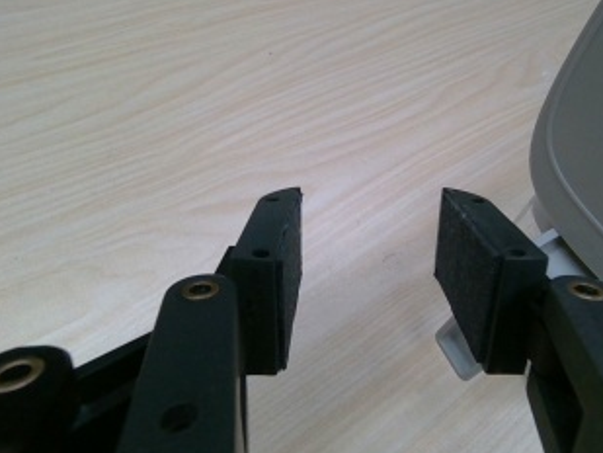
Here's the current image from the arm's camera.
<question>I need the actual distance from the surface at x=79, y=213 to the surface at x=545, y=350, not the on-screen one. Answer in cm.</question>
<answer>22 centimetres</answer>
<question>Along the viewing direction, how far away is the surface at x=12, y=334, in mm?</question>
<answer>192 millimetres</answer>
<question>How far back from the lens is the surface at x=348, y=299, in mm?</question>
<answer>207 millimetres</answer>
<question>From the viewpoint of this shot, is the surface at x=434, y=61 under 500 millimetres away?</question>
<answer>Yes</answer>
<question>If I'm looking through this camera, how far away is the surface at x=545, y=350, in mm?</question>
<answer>73 millimetres</answer>
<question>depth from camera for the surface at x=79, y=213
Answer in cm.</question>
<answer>23 centimetres</answer>
